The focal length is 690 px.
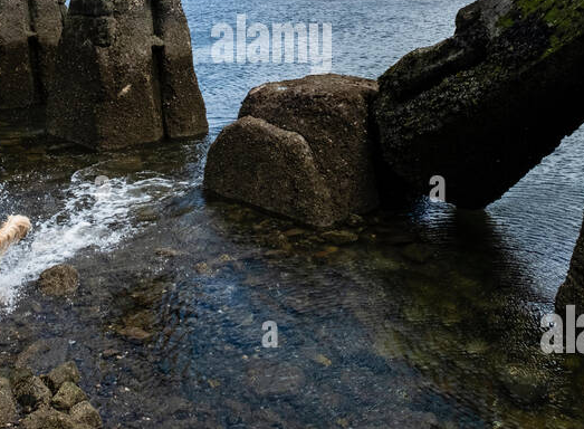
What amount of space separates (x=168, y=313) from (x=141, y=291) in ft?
2.04

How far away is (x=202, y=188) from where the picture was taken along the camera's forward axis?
34.4 feet

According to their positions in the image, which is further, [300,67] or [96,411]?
[300,67]

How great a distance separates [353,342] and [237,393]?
1246mm

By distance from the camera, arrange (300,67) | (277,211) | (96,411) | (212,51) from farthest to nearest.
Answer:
(212,51) > (300,67) > (277,211) > (96,411)

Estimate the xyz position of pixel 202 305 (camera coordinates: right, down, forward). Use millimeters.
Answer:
(-874, 845, 6941)

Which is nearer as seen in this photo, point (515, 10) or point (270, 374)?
point (270, 374)

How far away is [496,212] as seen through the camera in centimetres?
987

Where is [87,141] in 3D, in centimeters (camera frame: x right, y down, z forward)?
(-388, -141, 1299)

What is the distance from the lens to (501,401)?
17.7 ft

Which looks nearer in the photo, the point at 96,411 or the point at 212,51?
the point at 96,411

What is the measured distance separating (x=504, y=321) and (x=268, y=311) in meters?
2.17

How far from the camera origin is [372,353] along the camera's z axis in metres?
6.08

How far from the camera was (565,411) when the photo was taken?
17.3 feet

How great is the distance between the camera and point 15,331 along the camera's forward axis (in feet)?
20.6

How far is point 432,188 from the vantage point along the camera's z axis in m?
9.03

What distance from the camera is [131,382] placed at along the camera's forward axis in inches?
219

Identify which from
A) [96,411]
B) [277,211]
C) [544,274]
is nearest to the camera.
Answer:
[96,411]

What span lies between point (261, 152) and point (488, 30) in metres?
3.40

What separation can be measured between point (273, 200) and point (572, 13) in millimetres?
4417

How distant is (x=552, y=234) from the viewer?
9.09 metres

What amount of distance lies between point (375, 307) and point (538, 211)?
422cm

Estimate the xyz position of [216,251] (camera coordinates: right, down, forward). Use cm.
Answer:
(-90, 40, 826)
